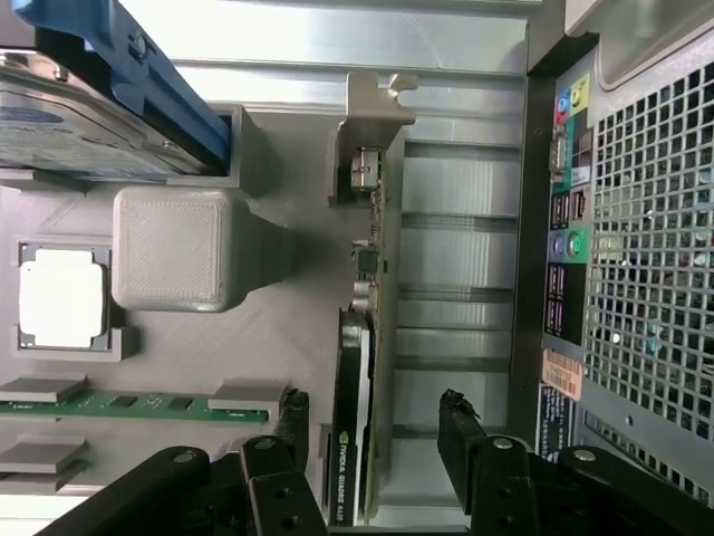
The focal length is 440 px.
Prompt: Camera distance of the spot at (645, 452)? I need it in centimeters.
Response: 15.3

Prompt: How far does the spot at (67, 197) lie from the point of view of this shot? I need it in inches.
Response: 9.2

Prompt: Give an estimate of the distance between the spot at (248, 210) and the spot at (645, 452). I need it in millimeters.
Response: 157

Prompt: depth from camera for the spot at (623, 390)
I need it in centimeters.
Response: 16.6

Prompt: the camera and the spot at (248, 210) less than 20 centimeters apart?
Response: Yes.

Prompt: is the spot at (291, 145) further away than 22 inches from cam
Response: No.

